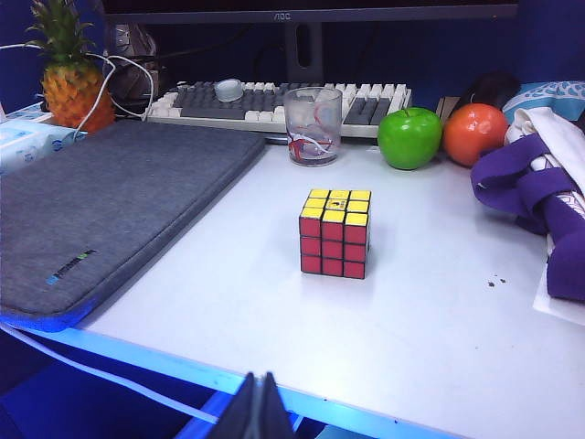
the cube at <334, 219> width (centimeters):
5.7
